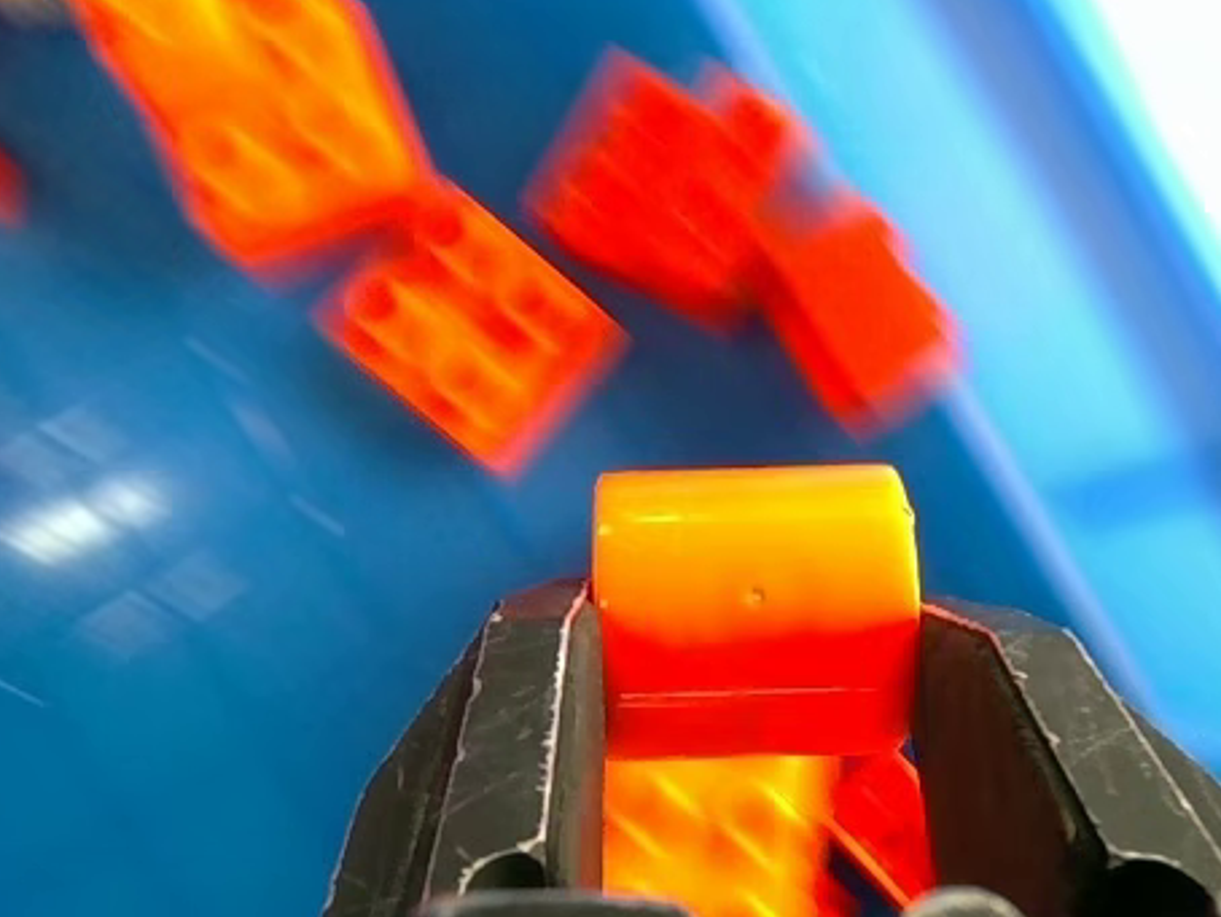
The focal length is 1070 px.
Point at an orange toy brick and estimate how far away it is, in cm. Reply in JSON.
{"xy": [757, 592], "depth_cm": 10.1}
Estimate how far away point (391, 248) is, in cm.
16.4
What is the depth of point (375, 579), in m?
0.162
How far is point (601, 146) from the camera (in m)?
0.156
